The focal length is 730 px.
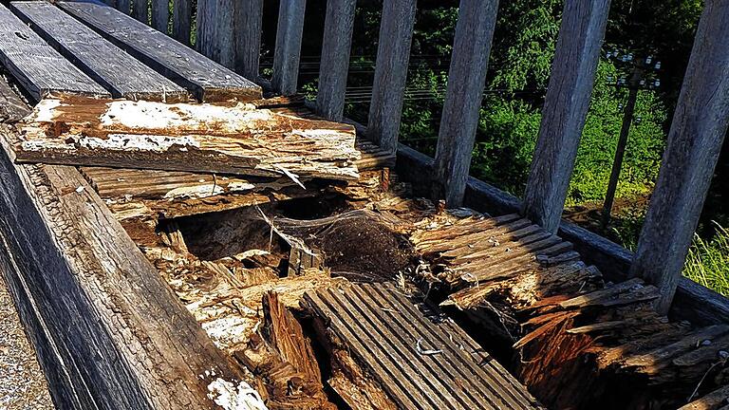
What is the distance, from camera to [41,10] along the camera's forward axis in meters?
4.23

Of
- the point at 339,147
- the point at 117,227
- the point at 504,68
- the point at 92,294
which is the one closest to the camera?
the point at 92,294

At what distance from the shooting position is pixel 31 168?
2342 mm

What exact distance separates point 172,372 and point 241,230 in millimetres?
1268

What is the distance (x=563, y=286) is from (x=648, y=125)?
6.11 m

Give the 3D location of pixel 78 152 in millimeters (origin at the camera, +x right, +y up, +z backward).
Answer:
(-918, 169, -2350)

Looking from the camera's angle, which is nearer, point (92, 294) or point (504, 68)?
point (92, 294)

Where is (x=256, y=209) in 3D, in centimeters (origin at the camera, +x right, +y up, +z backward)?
(-39, -2, -266)

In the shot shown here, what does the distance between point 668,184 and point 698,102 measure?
0.24 meters

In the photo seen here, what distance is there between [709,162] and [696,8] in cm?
572

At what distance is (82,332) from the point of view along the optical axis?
5.70ft

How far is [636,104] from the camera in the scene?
7.60 metres

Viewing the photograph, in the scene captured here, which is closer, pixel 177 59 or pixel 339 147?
pixel 339 147

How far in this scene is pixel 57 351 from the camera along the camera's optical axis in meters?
1.90

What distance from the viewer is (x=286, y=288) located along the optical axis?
225cm

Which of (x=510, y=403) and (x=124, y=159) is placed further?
(x=124, y=159)

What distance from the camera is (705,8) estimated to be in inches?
77.7

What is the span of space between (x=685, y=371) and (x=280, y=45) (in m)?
2.38

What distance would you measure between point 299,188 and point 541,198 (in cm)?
85

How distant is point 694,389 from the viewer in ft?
5.89

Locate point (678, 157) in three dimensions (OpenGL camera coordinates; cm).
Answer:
(87, 13, -204)

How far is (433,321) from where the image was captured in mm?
2037

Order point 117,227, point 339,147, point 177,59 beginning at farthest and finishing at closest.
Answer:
point 177,59
point 339,147
point 117,227
